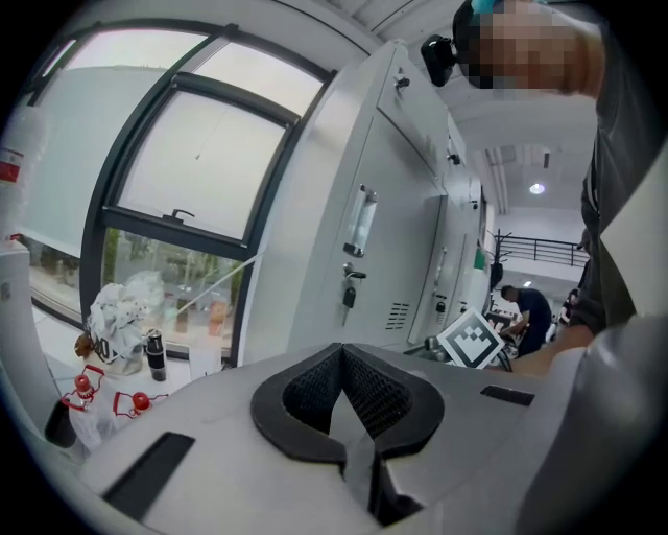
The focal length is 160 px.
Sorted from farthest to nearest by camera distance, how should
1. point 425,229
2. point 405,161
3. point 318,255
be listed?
point 425,229
point 405,161
point 318,255

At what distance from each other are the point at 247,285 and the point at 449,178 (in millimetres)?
972

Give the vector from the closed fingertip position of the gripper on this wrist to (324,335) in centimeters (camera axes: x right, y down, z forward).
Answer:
(-2.9, 5.1, 11.7)

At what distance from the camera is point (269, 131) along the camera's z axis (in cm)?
71.8

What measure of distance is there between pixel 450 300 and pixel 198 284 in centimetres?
115.7

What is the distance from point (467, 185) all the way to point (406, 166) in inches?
20.32

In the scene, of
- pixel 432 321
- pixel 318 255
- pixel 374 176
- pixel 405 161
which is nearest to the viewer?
pixel 318 255

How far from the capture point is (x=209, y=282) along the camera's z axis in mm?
682

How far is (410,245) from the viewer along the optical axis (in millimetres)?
317

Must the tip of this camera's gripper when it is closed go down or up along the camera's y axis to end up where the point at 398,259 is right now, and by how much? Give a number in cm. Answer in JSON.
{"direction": "up", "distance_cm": 6.8}

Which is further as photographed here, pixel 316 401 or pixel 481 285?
pixel 481 285

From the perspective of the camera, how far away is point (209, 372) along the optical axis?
0.47 metres

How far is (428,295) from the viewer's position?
37.0cm

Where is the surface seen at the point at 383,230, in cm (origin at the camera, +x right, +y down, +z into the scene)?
(7.9, -6.3, 26.4)

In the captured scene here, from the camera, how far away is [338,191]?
8.12 inches

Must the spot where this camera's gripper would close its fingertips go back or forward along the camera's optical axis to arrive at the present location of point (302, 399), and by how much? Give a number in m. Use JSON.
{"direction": "back", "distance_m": 0.047}

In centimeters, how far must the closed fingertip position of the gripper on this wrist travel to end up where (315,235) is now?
13.4

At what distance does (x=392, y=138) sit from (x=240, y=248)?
79.5cm

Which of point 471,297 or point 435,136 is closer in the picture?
point 435,136

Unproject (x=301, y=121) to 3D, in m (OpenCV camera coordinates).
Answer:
(-0.225, -0.883, 0.746)

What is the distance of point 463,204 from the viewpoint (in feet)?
1.68

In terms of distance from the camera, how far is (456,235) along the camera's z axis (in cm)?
47.4

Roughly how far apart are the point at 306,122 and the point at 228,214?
2.370ft

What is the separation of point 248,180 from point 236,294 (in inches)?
24.39

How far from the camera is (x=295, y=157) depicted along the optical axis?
0.77 m

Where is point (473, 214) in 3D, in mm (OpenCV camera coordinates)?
(665, -258, 617)
